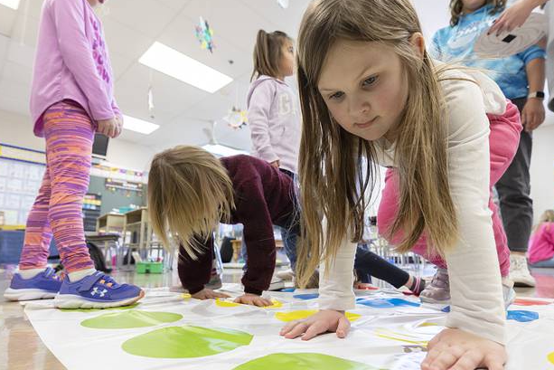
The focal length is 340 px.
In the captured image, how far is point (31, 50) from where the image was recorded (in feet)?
11.1

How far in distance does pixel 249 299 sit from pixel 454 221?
0.57 meters

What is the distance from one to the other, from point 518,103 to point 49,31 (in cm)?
146

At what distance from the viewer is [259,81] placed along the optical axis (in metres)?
1.40

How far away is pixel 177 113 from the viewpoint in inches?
176

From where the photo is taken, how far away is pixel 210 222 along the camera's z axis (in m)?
0.90

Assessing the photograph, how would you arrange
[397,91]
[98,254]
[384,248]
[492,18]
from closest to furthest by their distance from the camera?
[397,91] < [492,18] < [384,248] < [98,254]

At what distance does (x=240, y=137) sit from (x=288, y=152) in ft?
13.0

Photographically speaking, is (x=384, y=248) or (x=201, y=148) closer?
(x=201, y=148)

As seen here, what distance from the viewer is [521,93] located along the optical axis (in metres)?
1.08

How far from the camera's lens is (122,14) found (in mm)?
2727

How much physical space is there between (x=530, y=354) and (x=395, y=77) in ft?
1.23

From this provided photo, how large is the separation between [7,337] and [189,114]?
4142mm

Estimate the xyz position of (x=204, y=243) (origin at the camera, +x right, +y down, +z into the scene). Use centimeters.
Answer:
(-21, 17, 101)

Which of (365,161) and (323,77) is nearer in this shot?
(323,77)

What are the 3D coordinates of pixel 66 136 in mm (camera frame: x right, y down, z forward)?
(-544, -126, 939)

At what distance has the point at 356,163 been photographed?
568 mm

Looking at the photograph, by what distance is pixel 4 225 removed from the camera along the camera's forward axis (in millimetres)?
4423

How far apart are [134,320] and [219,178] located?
1.28 feet

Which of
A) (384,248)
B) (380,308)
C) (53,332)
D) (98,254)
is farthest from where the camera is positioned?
(98,254)

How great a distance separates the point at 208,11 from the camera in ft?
8.77

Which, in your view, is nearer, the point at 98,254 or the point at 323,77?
the point at 323,77

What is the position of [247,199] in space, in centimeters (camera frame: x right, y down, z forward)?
(-8, 4, 93)
